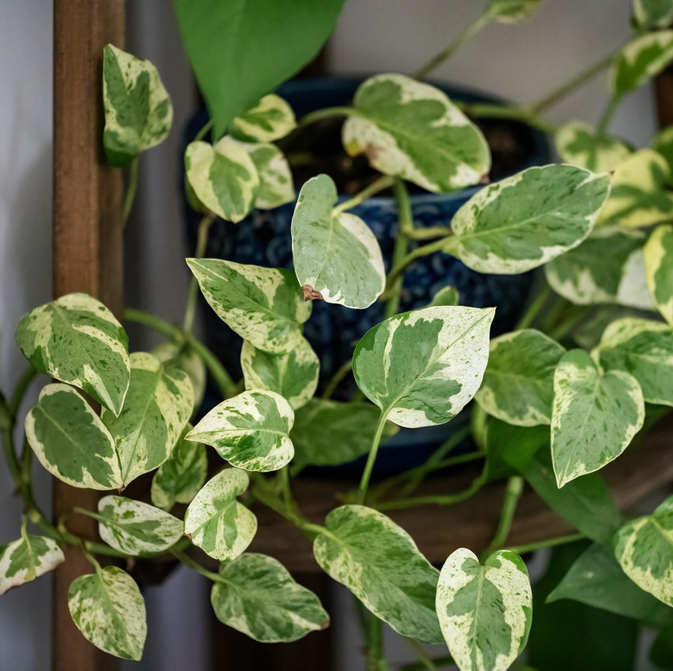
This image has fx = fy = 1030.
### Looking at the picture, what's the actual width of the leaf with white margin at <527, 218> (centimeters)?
Around 3.7cm.

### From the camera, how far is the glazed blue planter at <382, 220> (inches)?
Around 18.9in.

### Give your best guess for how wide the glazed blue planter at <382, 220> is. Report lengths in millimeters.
Around 188mm.

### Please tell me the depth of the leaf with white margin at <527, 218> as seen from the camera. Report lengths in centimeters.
Around 41.4cm.

